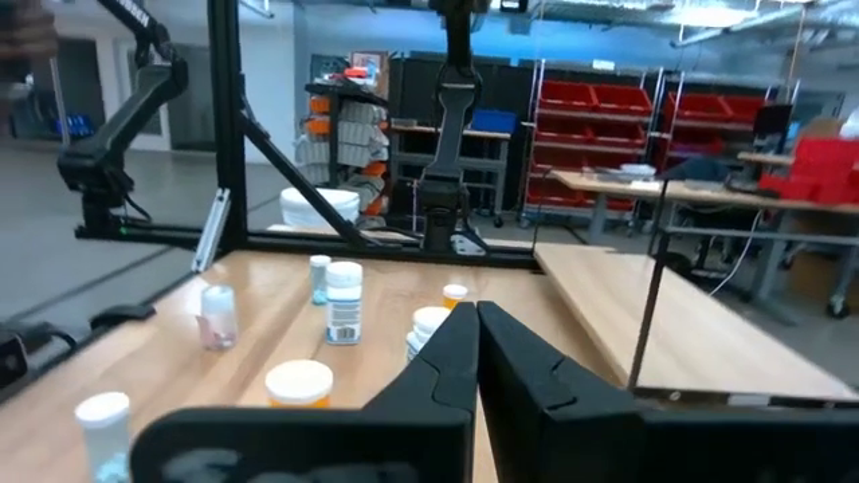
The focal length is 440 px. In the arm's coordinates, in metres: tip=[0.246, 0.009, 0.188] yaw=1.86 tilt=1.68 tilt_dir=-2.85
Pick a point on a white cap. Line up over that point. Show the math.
White cap: pixel (102, 409)
Spot straight below the gripper: below the image
Gap right in the image ≈ -0.209 m
Gap up in the image ≈ 0.130 m
Image right, in the arm's axes = (cos(yaw), sin(yaw)) = (cos(1.86), sin(1.86)) = (-0.285, 0.958)
Image up, in the arm's axes = (-sin(yaw), cos(yaw)) = (-0.958, -0.285)
Move = gap right × image right + gap up × image up = -0.209 × (-0.285, 0.958) + 0.130 × (-0.958, -0.285) = (-0.065, -0.237) m
Target = tip + move = (0.246, 0.009) + (-0.065, -0.237) = (0.181, -0.228) m
Length of the move = √((-0.065)² + (-0.237)²) = 0.246 m
Lined up to begin with (within 0.02 m)? 0.246 ≥ 0.02, so no
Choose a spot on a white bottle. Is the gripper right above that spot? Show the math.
White bottle: pixel (344, 273)
Spot straight below the gripper: below the image
Gap right in the image ≈ -0.099 m
Gap up in the image ≈ 0.340 m
Image right, in the arm's axes = (cos(yaw), sin(yaw)) = (cos(1.86), sin(1.86)) = (-0.285, 0.958)
Image up, in the arm's axes = (-sin(yaw), cos(yaw)) = (-0.958, -0.285)
Move = gap right × image right + gap up × image up = -0.099 × (-0.285, 0.958) + 0.340 × (-0.958, -0.285) = (-0.298, -0.192) m
Target = tip + move = (0.246, 0.009) + (-0.298, -0.192) = (-0.052, -0.183) m
Length of the move = √((-0.298)² + (-0.192)²) = 0.354 m
Lined up (within 0.02 m)? 0.354 ≥ 0.02, so no
